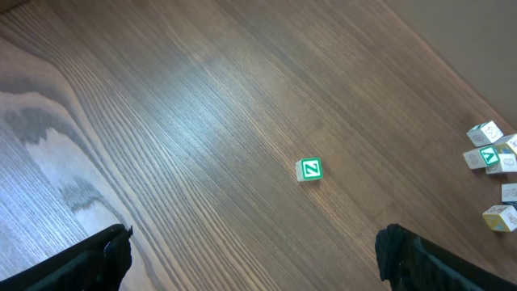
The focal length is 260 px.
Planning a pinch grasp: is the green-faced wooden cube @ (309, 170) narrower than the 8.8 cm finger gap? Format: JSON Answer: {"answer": true}
